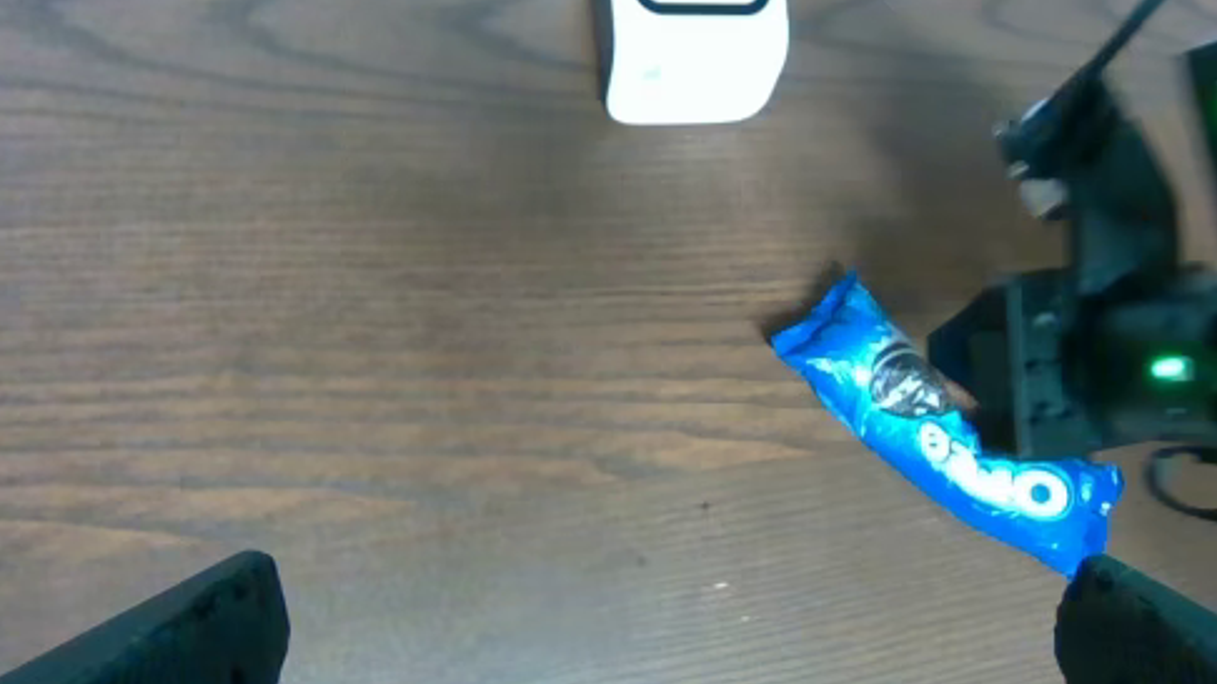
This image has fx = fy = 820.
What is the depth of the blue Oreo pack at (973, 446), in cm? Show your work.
Real size ≈ 18.1 cm
Edges: (804, 321), (1104, 543)
Size in the image = sqrt((1104 - 804)^2 + (543 - 321)^2) = 373 px
Depth = focal length * real size / size in the image = 820 * 18.1 / 373 = 39.8 cm
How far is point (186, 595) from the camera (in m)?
0.079
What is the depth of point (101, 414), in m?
0.330
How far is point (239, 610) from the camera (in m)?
0.086
